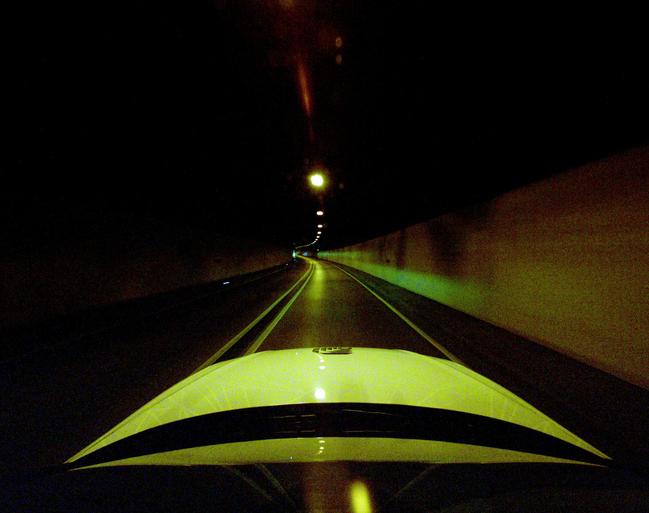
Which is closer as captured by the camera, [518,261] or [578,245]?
[578,245]

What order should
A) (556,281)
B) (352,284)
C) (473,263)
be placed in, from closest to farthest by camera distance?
(556,281)
(473,263)
(352,284)

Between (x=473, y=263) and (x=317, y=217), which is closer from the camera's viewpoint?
(x=473, y=263)

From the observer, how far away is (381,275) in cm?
1505

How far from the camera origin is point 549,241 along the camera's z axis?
3721 mm

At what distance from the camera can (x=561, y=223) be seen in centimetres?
353

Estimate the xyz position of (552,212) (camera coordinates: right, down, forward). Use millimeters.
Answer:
(3381, -642, 3669)

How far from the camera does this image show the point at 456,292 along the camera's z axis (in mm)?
6354

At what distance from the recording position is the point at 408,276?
10059 mm

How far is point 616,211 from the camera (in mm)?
2865

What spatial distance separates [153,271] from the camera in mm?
8642

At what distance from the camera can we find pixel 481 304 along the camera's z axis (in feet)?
17.7

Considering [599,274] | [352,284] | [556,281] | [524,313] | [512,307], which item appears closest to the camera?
[599,274]

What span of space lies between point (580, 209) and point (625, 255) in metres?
0.78

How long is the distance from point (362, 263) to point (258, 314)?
1675 centimetres

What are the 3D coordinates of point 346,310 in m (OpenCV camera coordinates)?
(0.50, 1.53, 6.85)

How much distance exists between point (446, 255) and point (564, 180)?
3634mm

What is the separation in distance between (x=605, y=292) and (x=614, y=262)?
0.37 meters

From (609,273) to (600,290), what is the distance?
0.23 meters

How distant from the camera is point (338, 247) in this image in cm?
4556

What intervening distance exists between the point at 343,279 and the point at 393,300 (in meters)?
7.46

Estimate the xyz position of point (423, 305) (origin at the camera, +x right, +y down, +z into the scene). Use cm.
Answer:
(260, 139, 672)

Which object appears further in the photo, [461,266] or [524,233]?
[461,266]
